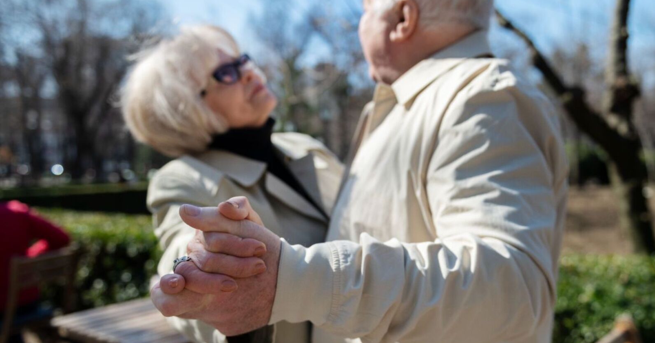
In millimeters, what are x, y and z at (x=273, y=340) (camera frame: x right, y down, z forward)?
(-112, 349, 1127)

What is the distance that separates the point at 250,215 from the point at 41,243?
15.0ft

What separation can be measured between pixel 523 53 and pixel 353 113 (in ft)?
16.1

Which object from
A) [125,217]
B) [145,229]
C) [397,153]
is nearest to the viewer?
[397,153]

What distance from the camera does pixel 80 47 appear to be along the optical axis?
23847 millimetres

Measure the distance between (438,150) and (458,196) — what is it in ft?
0.39

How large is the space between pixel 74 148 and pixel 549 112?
37841 mm

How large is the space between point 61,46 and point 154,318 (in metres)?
23.1

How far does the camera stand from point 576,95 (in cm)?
488

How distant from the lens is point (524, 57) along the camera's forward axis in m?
15.2

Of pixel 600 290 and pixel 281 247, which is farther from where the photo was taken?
pixel 600 290

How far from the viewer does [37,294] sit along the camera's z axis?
443cm

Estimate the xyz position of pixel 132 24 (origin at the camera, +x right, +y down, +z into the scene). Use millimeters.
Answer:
(-7712, -5823, 22134)

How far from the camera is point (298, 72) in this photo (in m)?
6.87

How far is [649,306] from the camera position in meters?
3.24

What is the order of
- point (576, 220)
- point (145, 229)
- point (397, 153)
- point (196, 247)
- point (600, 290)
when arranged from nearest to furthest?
point (196, 247) → point (397, 153) → point (600, 290) → point (145, 229) → point (576, 220)

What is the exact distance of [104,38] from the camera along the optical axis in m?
21.9

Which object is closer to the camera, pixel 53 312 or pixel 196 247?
pixel 196 247

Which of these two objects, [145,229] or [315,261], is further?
[145,229]

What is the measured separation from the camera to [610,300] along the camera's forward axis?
335 cm

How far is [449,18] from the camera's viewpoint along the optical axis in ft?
4.07

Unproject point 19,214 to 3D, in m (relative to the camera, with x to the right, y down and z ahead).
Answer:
(-2.49, 0.35, 4.55)

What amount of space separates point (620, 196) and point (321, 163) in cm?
457
